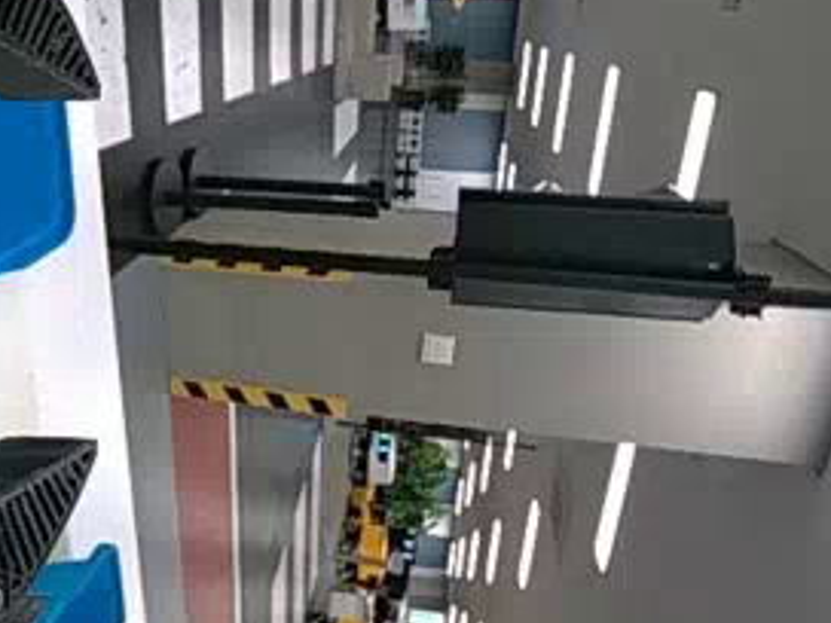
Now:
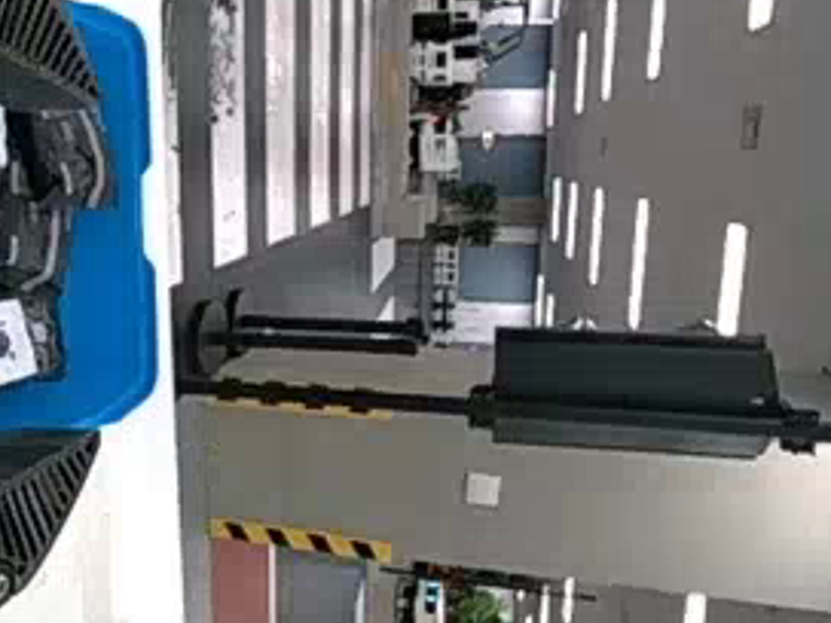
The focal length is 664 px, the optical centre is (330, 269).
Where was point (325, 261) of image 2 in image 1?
[285, 122]
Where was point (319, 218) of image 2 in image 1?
[279, 75]
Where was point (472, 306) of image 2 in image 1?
[434, 175]
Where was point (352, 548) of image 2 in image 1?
[309, 404]
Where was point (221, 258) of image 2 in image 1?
[174, 113]
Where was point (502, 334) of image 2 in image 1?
[466, 195]
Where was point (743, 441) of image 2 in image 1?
[694, 304]
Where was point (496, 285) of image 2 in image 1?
[460, 153]
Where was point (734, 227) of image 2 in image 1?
[703, 95]
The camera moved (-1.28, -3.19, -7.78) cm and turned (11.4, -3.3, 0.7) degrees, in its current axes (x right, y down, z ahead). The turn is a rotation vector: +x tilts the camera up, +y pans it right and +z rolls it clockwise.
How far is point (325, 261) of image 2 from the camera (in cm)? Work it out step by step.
Same point in image 1: (285, 122)
Lens distortion: small
Corrected for the turn = (285, 122) rotated by (-11.4, 3.3, -0.7) degrees = (323, 257)
Parallax in y = 257 − 261 = -4 px, too small to triangulate
Depth ≈ 493.6 cm
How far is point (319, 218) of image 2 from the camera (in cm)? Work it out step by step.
Same point in image 1: (279, 75)
Lens distortion: small
Corrected for the turn = (279, 75) rotated by (-11.4, 3.3, -0.7) degrees = (317, 213)
Parallax in y = 213 − 218 = -5 px, too small to triangulate
Depth ≈ 470.0 cm
